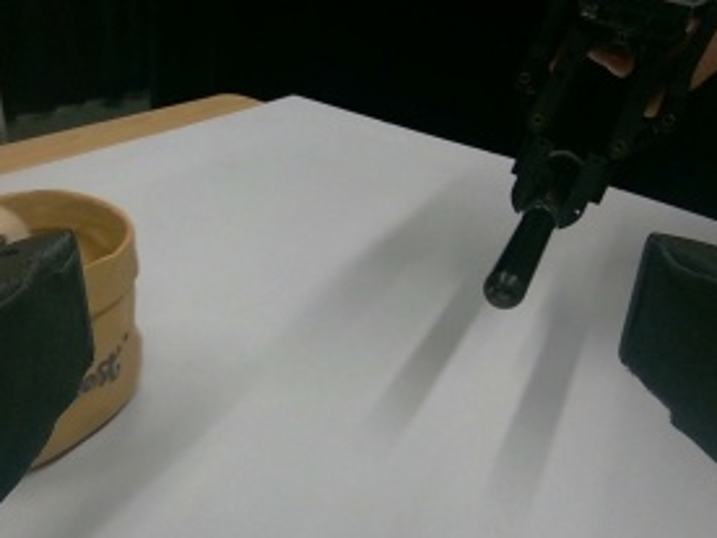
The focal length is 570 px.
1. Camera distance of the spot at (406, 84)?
about 40.9 in
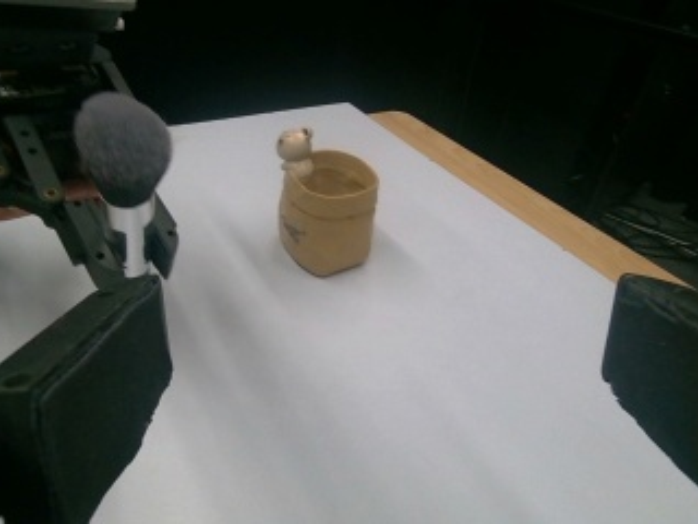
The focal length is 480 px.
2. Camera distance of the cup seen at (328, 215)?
about 13.7 in
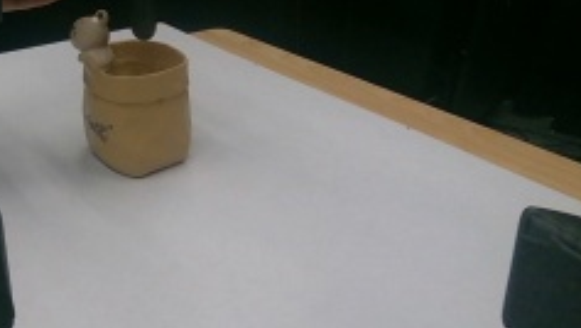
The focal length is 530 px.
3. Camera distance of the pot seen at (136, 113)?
about 13.6 in
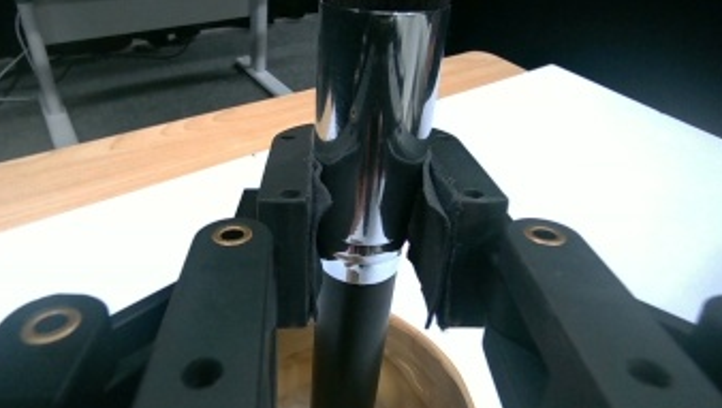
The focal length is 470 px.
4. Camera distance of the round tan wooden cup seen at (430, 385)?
about 5.6 in
